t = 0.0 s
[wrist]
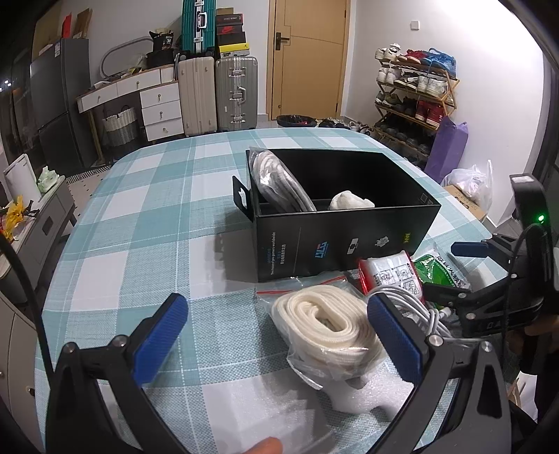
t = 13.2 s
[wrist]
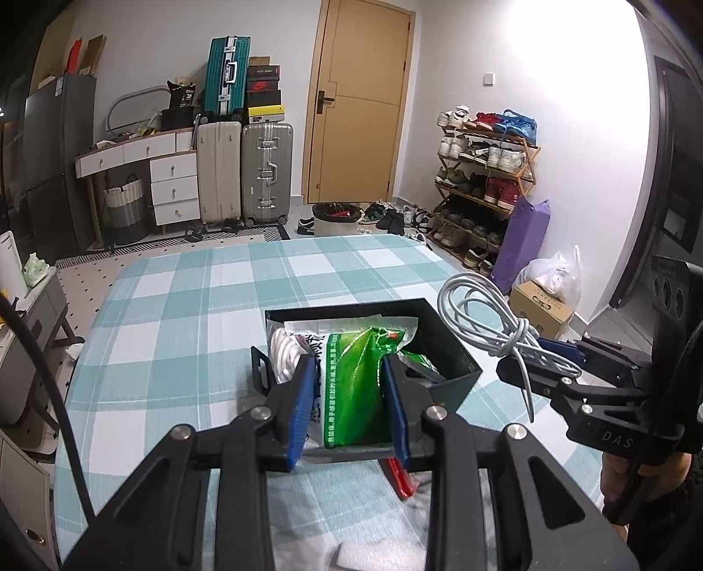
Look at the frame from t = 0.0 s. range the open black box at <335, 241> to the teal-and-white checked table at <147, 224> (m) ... 0.222
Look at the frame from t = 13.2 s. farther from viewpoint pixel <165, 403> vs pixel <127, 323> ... pixel <127, 323>
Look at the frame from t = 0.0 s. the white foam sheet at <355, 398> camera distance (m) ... 0.095
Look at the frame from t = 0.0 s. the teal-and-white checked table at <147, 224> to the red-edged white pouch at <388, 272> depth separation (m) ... 0.068
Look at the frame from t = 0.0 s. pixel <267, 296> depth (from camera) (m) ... 0.175
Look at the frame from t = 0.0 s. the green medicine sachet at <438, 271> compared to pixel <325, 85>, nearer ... green medicine sachet at <438, 271>
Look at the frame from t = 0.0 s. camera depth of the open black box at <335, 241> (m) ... 0.164
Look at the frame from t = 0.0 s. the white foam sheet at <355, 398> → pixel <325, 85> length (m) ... 2.697
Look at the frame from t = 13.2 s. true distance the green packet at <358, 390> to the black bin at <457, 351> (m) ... 0.167
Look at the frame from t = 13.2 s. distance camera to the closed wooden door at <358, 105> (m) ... 1.994
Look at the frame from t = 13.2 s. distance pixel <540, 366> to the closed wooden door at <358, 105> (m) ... 2.532
